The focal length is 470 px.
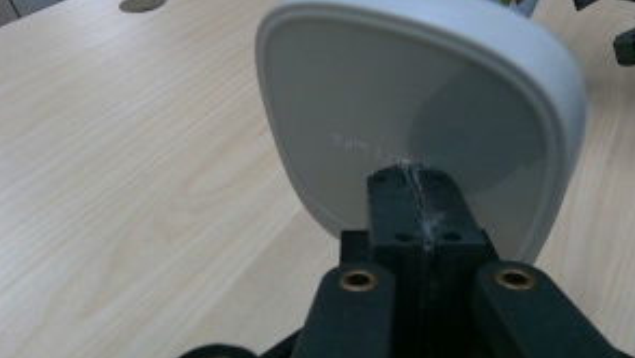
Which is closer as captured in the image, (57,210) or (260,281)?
(260,281)

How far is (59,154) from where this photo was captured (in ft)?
1.11

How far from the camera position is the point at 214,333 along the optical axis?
0.767 ft

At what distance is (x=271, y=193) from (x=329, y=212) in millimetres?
172

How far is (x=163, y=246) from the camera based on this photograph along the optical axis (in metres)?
0.27

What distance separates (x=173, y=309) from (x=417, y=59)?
20.1 centimetres

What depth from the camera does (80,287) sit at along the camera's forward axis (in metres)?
0.26

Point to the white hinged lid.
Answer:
(413, 117)

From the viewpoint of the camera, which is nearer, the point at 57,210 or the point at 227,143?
the point at 57,210

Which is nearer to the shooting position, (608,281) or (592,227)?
(608,281)

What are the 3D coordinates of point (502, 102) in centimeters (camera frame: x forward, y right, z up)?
(8.5, 3.5, 1.5)

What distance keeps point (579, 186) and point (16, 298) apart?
0.33 m

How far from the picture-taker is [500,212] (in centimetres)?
8.8

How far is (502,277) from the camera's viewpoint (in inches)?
2.69

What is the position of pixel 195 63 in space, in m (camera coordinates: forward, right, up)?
(0.409, -0.102, 0.098)

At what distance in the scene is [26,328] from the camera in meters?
0.24

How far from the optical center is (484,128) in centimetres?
9.2
